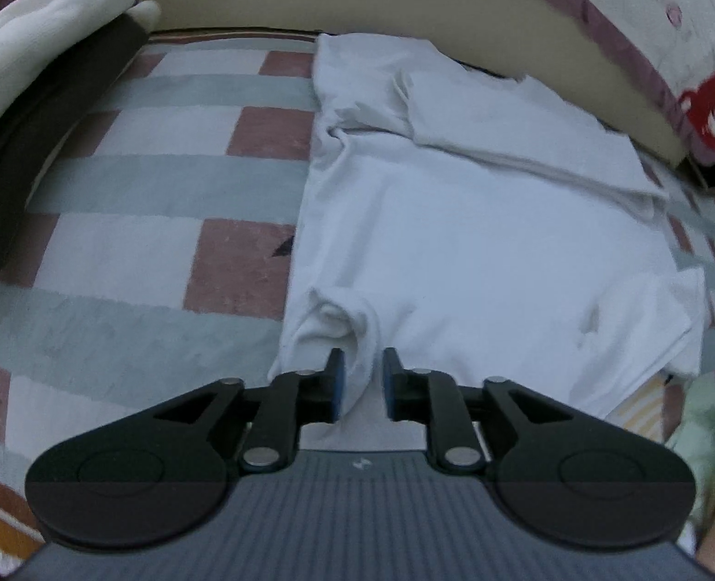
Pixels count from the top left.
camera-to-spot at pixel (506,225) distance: 10.0 inches.
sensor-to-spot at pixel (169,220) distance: 9.0 inches.
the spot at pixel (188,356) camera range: 7.5 inches.
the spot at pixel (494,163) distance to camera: 11.2 inches.
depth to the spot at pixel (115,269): 8.1 inches.
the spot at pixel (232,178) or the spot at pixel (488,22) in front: The spot at pixel (232,178).
